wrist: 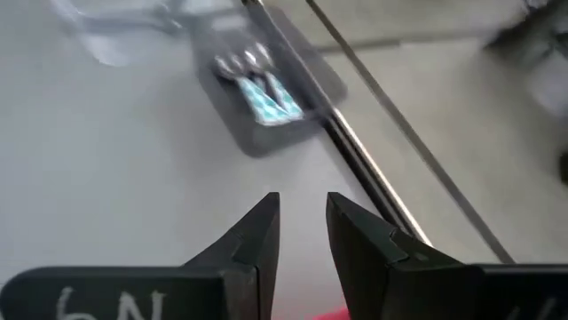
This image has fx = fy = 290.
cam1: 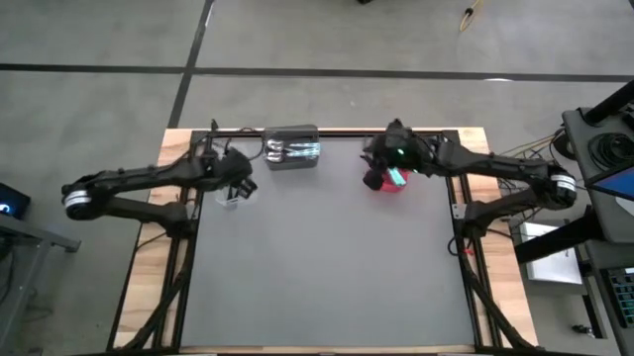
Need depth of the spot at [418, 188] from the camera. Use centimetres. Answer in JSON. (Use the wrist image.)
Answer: {"value_cm": 146.9}
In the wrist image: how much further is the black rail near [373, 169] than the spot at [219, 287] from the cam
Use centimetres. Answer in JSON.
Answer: {"value_cm": 34.6}
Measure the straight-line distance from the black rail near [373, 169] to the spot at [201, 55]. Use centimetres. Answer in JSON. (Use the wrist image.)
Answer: {"value_cm": 30.4}
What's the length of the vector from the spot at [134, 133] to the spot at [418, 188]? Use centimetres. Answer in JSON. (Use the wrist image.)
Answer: {"value_cm": 143.4}
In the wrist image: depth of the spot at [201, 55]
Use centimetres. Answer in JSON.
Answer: {"value_cm": 44.1}
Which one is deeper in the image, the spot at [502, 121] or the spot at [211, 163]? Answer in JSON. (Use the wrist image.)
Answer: {"value": "spot at [502, 121]"}
